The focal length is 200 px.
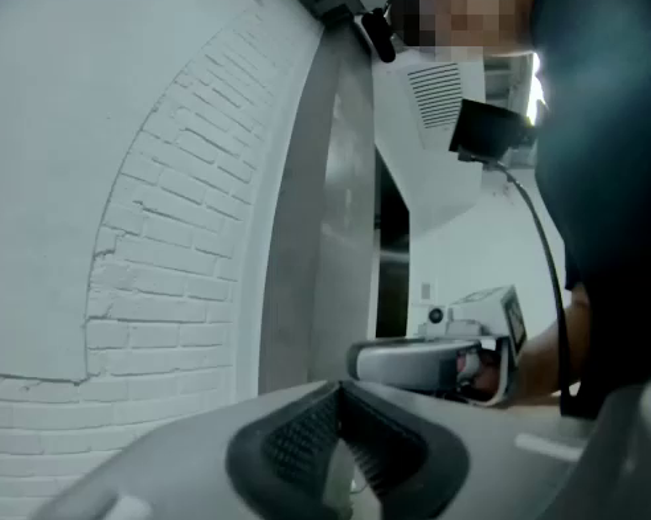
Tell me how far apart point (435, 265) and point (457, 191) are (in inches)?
43.73

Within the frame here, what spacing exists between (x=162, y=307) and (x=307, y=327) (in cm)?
36.3

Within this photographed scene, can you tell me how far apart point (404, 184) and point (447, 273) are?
1.422 m

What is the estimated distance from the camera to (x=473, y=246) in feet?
8.556

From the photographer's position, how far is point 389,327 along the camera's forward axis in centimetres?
270.7

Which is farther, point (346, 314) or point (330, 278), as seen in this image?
point (346, 314)

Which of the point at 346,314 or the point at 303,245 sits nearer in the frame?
the point at 303,245

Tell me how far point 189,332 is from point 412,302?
2.958m

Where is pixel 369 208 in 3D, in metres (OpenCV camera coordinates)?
(0.190, -0.225, 0.848)

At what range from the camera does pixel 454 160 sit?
1.883 meters

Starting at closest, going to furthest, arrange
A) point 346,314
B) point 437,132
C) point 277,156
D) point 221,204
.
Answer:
point 221,204
point 346,314
point 277,156
point 437,132

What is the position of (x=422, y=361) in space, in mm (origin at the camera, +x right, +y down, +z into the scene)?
(67, 68, 117)

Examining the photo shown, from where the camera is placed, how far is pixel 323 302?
529mm

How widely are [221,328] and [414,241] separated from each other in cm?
314.5

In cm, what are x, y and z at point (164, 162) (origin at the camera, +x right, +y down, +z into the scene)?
(-38.9, -25.2, 39.5)

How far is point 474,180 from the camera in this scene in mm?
2150

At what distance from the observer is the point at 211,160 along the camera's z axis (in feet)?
1.656

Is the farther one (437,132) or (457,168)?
(457,168)

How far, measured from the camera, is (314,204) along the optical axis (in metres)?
0.580

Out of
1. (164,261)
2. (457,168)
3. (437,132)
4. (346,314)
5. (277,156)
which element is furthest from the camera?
(457,168)

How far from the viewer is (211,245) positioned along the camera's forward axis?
50.3cm

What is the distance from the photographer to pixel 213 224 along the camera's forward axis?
512 millimetres

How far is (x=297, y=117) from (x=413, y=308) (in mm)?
2795
